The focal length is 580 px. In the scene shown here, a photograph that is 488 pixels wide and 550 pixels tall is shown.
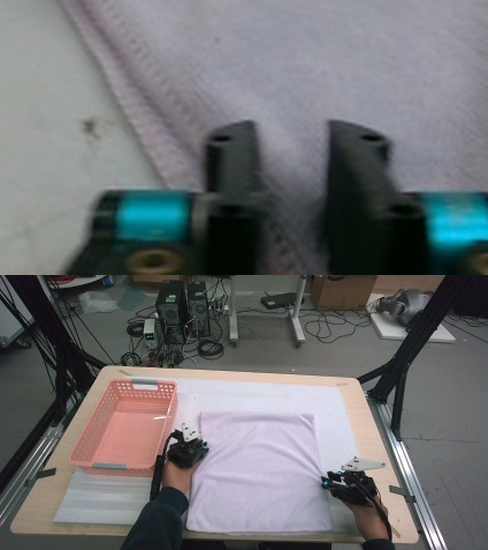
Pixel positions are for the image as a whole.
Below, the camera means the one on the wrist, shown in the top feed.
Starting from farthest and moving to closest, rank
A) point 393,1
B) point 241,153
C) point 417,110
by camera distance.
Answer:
point 393,1 > point 417,110 > point 241,153

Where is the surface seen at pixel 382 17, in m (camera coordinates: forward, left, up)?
(0.134, -0.032, 0.028)

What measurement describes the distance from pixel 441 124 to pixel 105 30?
0.078m

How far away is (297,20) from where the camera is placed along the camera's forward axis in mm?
131

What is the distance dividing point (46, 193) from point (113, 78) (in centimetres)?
2.9

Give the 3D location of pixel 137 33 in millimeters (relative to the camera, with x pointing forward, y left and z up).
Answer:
(125, 23, 22)

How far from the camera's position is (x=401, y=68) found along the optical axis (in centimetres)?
12.3

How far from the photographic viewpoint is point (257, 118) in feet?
0.356

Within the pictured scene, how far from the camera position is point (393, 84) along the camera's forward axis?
0.393 ft

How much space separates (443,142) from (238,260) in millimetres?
52

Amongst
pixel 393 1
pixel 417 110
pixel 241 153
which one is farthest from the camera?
pixel 393 1

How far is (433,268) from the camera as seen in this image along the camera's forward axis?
7.5cm

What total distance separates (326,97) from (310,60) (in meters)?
0.012

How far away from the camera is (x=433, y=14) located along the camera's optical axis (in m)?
0.136

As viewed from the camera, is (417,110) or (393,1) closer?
(417,110)

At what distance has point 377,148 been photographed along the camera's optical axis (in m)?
0.091

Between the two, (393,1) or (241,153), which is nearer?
(241,153)

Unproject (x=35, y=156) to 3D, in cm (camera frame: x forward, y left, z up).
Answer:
(12.3, 4.4, -0.4)

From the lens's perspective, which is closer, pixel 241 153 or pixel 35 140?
pixel 241 153

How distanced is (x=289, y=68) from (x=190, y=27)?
24 mm

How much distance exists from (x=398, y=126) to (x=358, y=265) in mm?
39

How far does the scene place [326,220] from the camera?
0.095 metres

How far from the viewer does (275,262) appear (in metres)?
0.092
